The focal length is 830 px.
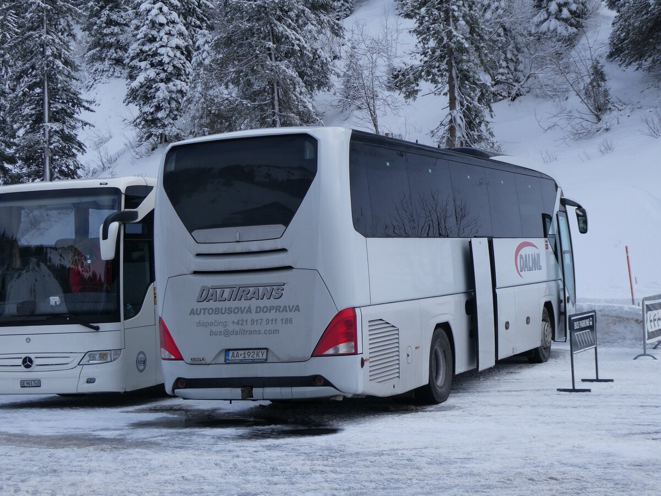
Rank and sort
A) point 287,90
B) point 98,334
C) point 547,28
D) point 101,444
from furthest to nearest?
point 547,28
point 287,90
point 98,334
point 101,444

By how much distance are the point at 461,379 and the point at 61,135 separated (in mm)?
38630

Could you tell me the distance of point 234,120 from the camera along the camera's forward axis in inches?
1560

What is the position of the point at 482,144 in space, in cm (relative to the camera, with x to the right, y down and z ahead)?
(692, -474, 3806)

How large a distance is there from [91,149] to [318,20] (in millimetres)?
30071

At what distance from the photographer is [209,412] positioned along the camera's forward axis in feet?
36.0

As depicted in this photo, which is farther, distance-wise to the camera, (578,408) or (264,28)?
(264,28)

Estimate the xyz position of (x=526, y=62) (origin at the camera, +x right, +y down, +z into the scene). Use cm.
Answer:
(1109, -1050, 4712)

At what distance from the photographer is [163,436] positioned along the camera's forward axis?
8852 mm

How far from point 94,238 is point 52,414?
2.44 meters

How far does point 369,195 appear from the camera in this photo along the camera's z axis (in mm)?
9453

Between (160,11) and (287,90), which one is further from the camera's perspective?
(160,11)

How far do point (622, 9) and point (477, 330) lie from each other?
33.2 metres

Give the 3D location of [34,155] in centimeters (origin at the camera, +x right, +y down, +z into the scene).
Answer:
(-1659, -520, 4675)

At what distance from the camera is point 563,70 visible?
4288 cm

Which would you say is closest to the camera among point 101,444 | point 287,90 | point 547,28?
point 101,444

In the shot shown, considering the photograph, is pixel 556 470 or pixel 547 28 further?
pixel 547 28

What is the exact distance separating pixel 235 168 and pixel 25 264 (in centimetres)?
423

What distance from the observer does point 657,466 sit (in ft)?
21.9

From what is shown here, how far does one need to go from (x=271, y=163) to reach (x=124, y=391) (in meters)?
4.28

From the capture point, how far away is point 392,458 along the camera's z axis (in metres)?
7.27

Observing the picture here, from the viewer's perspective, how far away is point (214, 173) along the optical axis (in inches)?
369

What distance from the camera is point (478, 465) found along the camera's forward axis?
22.4ft
